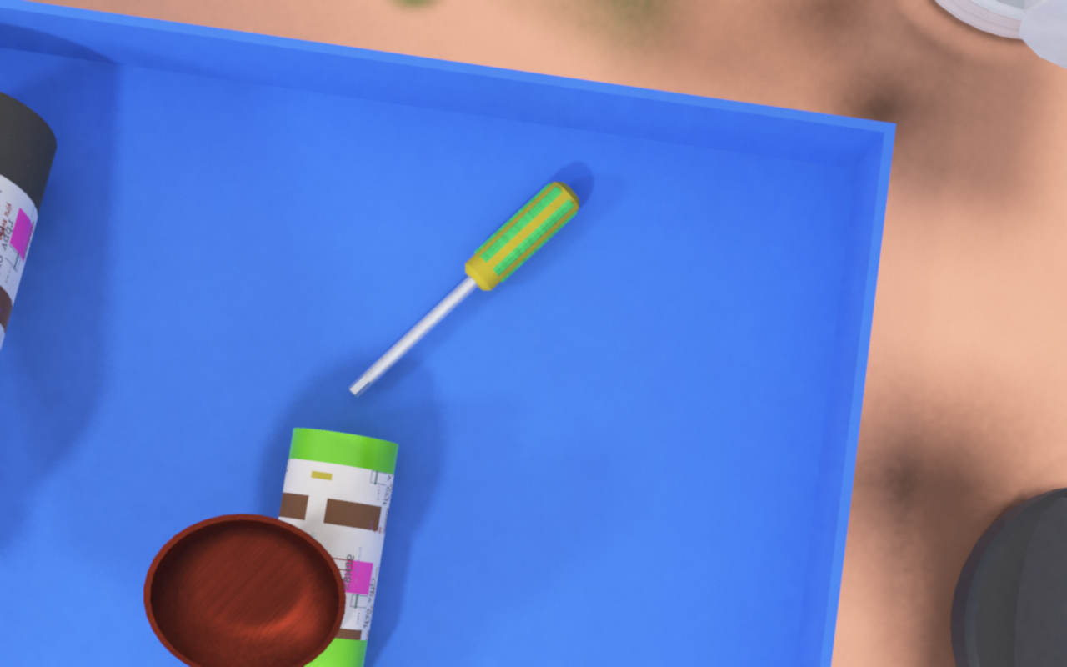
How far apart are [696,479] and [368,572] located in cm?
17.1

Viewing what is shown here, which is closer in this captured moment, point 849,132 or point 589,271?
point 849,132

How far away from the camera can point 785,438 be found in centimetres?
81.9

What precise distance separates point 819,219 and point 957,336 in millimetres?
92

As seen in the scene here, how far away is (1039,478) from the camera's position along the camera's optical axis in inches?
32.21

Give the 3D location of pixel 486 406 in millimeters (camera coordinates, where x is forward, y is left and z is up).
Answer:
(822, 24, -37)

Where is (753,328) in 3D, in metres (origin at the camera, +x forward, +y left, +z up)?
(0.827, -0.112, 0.003)

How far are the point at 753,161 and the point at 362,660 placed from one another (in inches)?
12.55

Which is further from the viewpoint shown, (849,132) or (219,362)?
(219,362)

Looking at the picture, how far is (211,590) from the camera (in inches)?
29.35

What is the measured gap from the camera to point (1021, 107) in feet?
2.773

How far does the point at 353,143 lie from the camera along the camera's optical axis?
33.12 inches

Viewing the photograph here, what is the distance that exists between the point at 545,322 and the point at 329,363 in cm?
11.1

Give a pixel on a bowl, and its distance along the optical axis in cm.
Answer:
[244,594], 74.8 cm

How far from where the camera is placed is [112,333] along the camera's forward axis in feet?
2.716

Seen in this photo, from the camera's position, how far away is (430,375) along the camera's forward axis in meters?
0.824

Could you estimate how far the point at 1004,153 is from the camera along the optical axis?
2.762 ft
